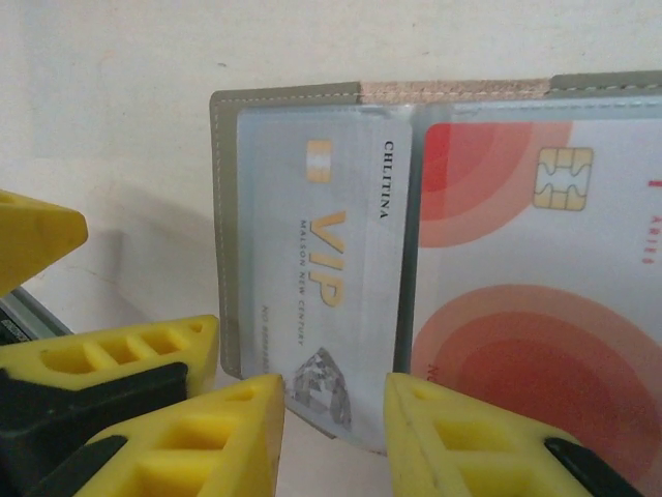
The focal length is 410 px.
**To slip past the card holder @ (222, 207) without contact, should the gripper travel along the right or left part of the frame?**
right

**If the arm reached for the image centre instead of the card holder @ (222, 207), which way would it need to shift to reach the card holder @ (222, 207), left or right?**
left

